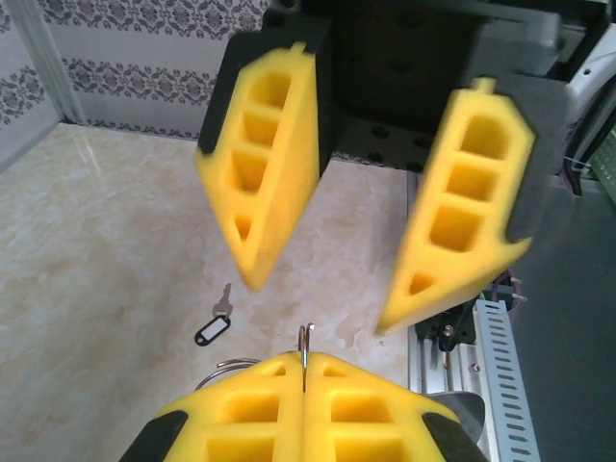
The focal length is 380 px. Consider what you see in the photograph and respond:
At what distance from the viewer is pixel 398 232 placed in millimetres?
589

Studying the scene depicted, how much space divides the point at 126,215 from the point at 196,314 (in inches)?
8.99

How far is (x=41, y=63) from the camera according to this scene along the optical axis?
0.74m

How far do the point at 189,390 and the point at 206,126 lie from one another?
37.9 centimetres

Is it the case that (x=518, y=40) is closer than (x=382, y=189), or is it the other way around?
(x=518, y=40)

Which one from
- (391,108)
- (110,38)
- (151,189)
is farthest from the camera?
(110,38)

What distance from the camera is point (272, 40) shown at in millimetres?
106

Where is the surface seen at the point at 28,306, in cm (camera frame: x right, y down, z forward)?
(-34.8, 9.2, 47.6)

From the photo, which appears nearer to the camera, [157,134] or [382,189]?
[382,189]

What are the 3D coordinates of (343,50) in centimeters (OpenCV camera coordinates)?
(1.3, -5.9, 12.1)

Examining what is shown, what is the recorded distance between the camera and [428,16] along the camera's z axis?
102mm

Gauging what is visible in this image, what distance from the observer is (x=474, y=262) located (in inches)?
3.39

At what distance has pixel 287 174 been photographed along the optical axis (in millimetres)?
106

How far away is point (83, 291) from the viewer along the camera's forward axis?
495 mm

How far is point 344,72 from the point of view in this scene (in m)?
0.13

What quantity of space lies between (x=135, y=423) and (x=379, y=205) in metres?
0.46

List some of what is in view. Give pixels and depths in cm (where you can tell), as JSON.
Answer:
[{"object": "keys", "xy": [214, 325], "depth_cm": 46.4}, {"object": "keyring", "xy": [305, 339]}]

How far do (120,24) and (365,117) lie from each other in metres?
0.73
